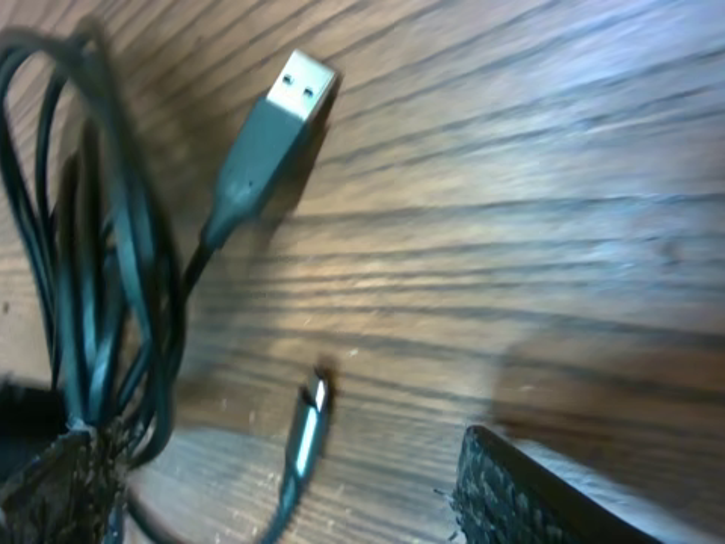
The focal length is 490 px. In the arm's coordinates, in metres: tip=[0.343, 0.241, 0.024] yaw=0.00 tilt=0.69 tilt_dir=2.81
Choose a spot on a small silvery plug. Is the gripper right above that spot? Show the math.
Small silvery plug: pixel (305, 423)
Going straight down, the gripper lands at: (380, 387)
Offset right in the picture ≈ -0.022 m
Offset up in the picture ≈ -0.018 m
Picture right, in the arm's axes = (cos(yaw), sin(yaw)) = (cos(0.00), sin(0.00)) = (1.000, 0.000)
Picture up, in the arm's axes = (-sin(yaw), cos(yaw)) = (0.000, 1.000)
Move = offset right × picture right + offset up × picture up = -0.022 × (1.000, 0.000) + (-0.018) × (0.000, 1.000) = (-0.022, -0.018) m
Target = tip + move = (0.343, 0.241) + (-0.022, -0.018) = (0.321, 0.223) m
Distance to move = √((-0.022)² + (-0.018)²) = 0.028 m
Lined up (within 0.02 m)? 0.028 ≥ 0.02, so no
